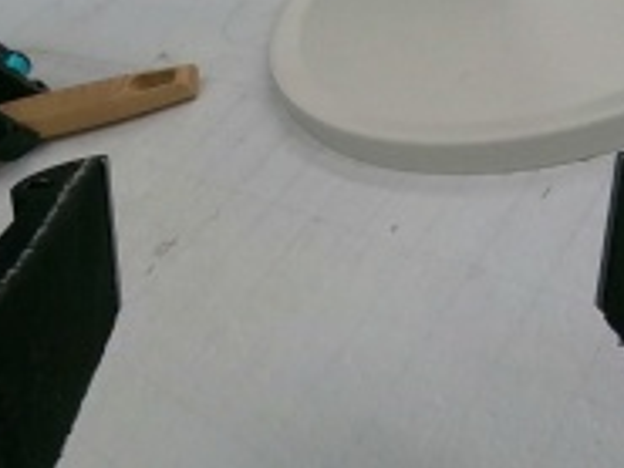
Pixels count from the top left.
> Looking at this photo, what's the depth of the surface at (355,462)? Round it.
17cm
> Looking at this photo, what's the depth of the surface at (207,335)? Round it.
22cm
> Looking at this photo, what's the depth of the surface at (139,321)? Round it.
23cm
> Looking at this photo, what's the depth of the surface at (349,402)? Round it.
19cm
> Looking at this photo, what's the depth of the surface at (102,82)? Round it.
32cm
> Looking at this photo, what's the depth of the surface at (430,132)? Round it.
23cm
